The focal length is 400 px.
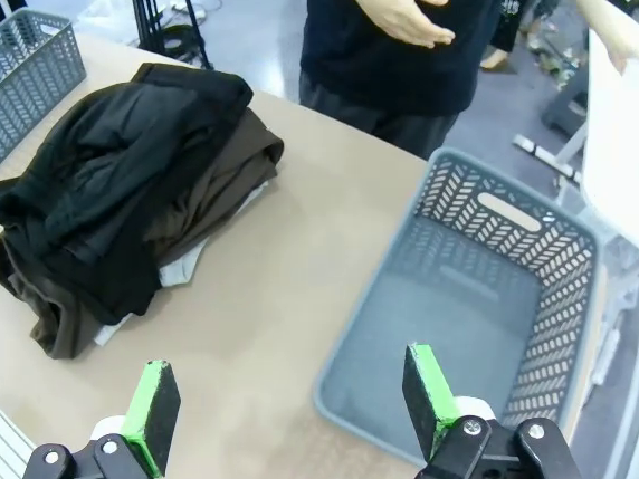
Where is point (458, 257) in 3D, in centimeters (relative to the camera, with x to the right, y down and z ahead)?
(17.7, 2.1, 49.6)

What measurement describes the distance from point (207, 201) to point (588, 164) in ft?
2.12

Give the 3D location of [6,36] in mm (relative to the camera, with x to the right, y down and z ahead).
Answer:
(-613, -416, 555)

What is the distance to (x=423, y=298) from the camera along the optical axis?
1.537 feet

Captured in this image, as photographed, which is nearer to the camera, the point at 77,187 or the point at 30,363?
the point at 77,187

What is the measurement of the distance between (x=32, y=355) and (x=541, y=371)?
0.59 metres

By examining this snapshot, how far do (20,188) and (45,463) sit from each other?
0.38m

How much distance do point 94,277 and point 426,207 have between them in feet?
1.29

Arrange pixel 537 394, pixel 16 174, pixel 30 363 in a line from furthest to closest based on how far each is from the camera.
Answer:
pixel 16 174, pixel 30 363, pixel 537 394

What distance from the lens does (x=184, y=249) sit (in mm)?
445

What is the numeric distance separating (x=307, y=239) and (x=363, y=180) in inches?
4.67

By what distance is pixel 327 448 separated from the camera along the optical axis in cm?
38.7

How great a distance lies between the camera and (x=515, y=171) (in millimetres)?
1734

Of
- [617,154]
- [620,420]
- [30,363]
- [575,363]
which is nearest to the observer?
[575,363]

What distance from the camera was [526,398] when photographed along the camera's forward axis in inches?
14.82

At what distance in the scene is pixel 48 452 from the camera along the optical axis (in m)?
0.07

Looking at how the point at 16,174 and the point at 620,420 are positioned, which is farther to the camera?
the point at 620,420

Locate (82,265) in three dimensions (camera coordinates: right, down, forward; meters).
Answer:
(-0.237, 0.023, 0.359)

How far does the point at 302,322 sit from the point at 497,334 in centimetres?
23.9

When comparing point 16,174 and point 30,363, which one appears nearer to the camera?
point 30,363

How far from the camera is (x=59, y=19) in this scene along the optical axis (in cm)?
53.3

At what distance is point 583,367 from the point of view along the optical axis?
1.433 ft

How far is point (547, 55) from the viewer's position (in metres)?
2.25
